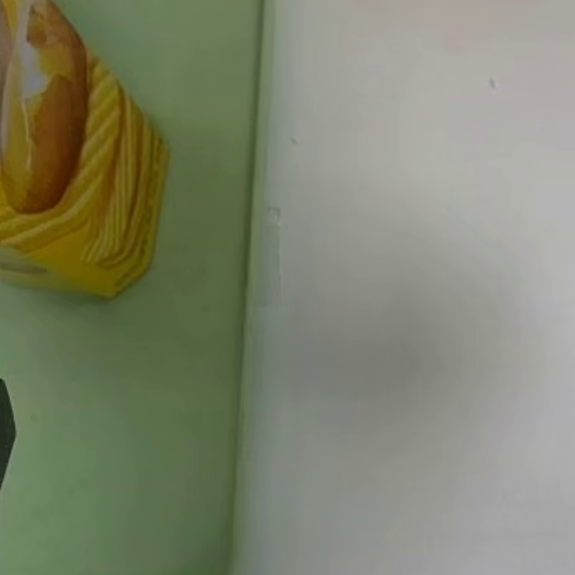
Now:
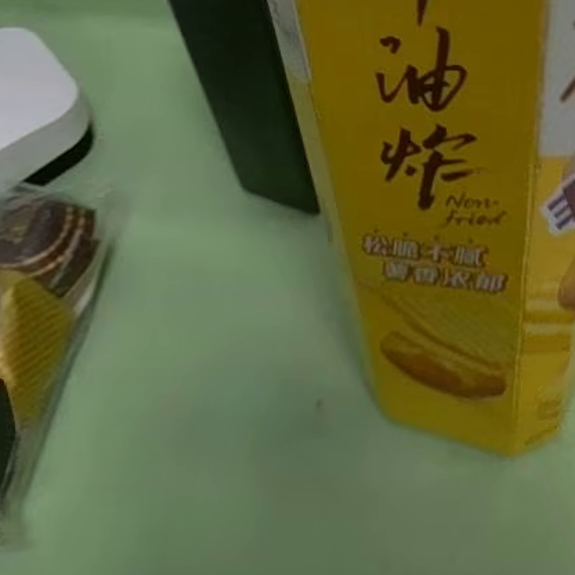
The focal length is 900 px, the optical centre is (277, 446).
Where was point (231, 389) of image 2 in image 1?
out of view
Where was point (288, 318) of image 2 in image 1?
out of view
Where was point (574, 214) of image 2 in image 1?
out of view
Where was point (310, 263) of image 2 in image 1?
out of view
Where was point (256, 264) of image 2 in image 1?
out of view
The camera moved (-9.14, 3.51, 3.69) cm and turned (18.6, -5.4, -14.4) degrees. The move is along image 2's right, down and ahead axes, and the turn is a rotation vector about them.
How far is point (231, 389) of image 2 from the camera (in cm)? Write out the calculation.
Match in image 1: out of view, so can't triangulate
Depth by eye: about 28.9 cm
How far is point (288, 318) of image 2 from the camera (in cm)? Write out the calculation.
Match in image 1: out of view, so can't triangulate
Depth by eye: about 29.5 cm
